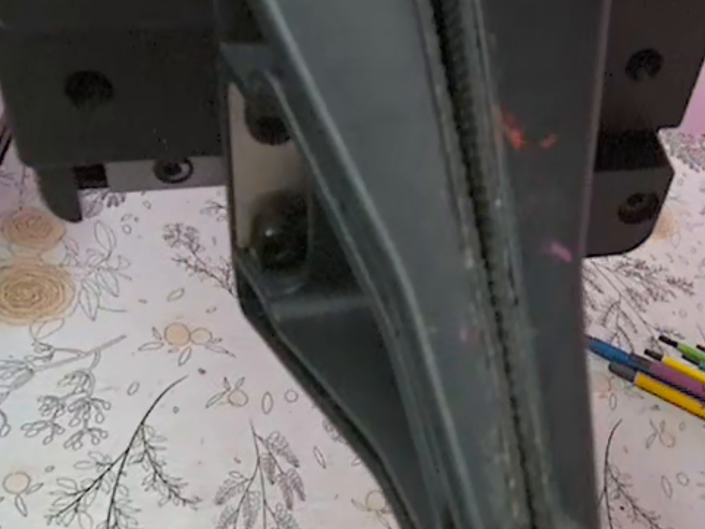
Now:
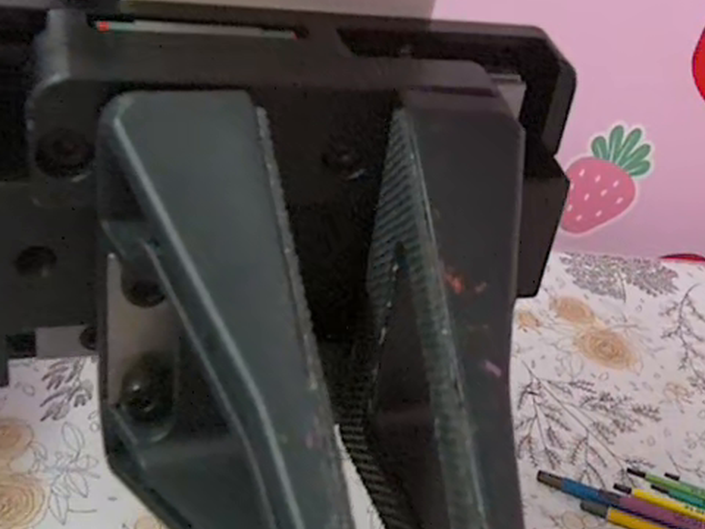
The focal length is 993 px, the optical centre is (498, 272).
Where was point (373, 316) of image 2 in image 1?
moved
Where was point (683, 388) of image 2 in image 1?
out of view
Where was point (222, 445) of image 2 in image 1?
moved
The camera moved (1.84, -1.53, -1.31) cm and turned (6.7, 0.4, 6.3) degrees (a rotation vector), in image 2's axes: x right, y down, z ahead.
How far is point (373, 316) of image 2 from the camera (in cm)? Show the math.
Match in image 1: it moved, so can't triangulate
Depth ≈ 16.6 cm
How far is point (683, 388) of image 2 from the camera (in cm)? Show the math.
Match in image 1: out of view, so can't triangulate
Depth ≈ 61.8 cm
